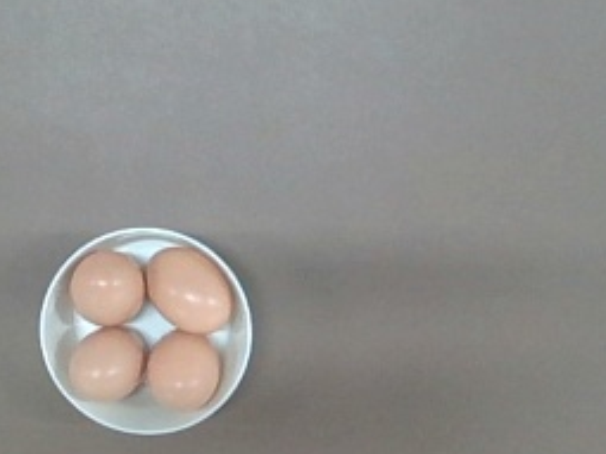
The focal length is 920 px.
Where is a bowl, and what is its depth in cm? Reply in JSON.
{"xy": [141, 414], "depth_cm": 53.9}
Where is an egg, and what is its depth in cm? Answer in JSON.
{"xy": [188, 288], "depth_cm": 51.6}
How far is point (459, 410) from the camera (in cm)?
57.4
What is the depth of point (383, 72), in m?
0.542
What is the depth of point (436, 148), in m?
0.549
